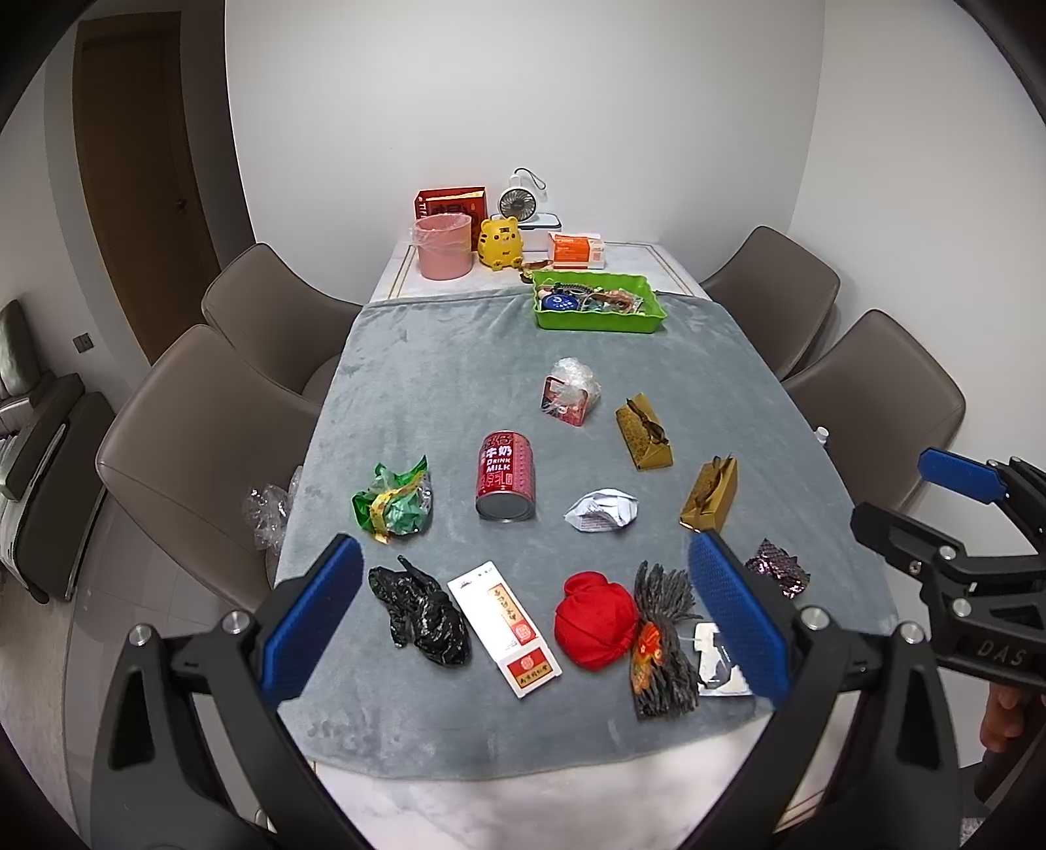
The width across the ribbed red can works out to 6.3 centimetres.
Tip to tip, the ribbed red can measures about 10.4 centimetres.
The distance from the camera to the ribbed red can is 42.3 centimetres.
